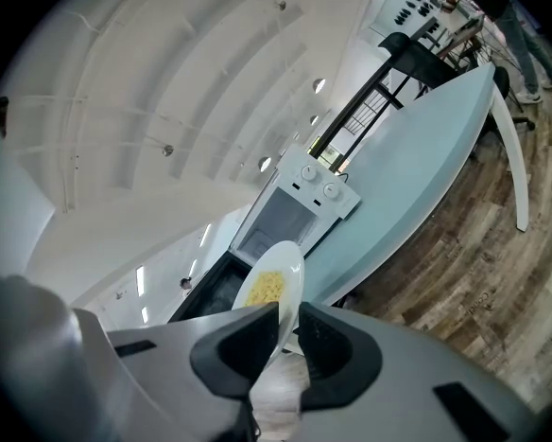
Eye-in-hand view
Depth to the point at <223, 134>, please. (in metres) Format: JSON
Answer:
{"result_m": 3.62}
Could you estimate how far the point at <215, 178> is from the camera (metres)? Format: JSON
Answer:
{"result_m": 4.56}
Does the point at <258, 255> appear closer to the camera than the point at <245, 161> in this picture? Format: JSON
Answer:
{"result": true}
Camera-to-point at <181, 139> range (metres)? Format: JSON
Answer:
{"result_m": 2.71}
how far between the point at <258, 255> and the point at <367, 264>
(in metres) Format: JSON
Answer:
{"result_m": 0.47}
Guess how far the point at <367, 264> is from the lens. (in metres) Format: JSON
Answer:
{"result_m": 0.24}
